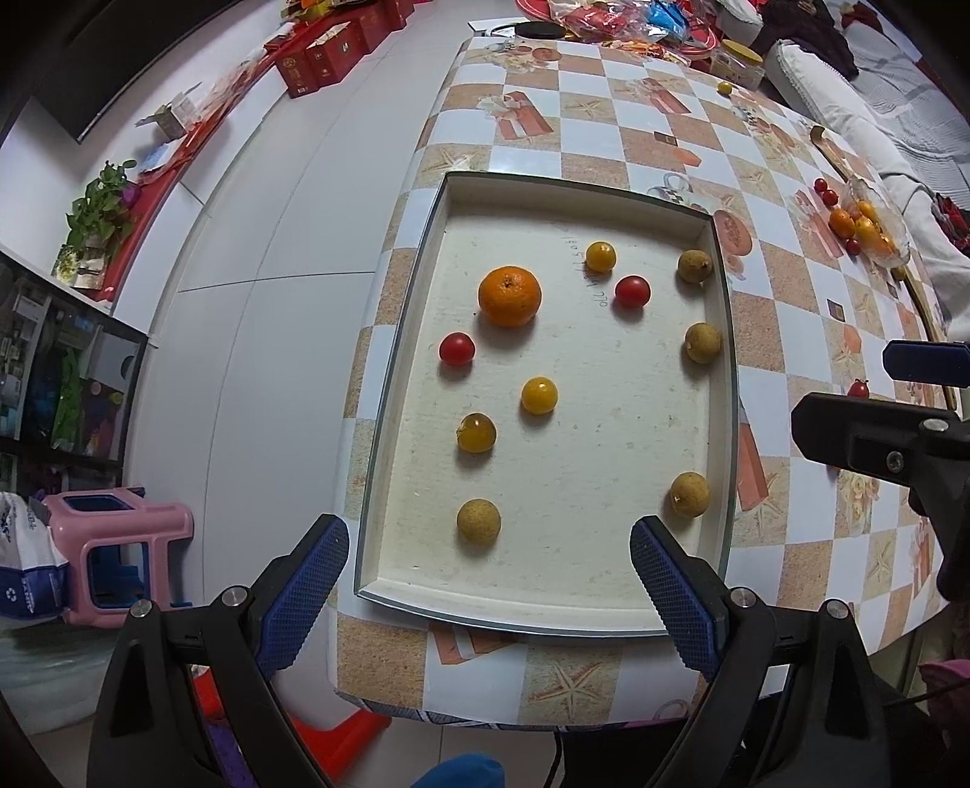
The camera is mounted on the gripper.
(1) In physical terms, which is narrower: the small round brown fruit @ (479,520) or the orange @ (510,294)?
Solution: the small round brown fruit
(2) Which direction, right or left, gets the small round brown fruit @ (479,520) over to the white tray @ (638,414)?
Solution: right
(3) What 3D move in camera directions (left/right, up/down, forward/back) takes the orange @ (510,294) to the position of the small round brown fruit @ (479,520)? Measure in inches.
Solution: 0.7 inches left, then 5.0 inches down, then 0.6 inches back
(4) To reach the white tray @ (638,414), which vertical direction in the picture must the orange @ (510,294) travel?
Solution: down
